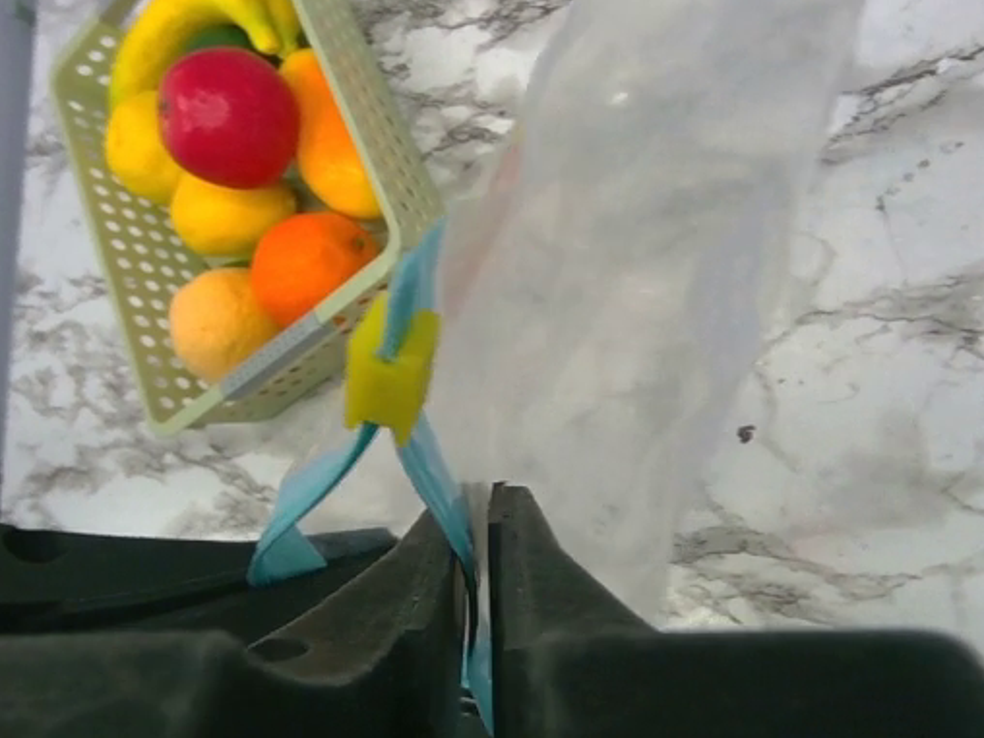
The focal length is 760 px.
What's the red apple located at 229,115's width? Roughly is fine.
Around 7 cm.
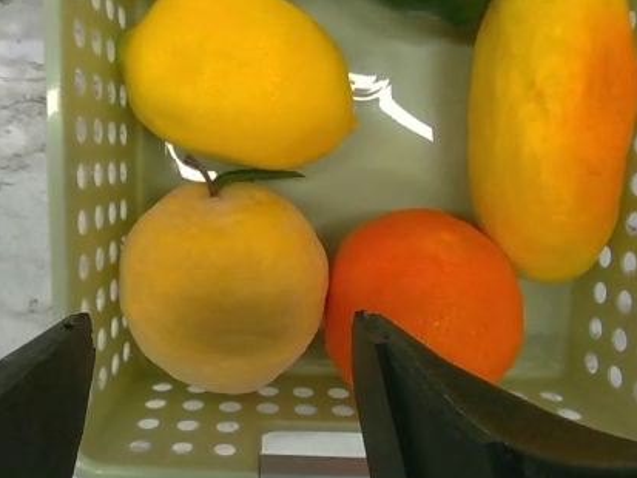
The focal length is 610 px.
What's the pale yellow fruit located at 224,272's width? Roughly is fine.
Around 7 cm.
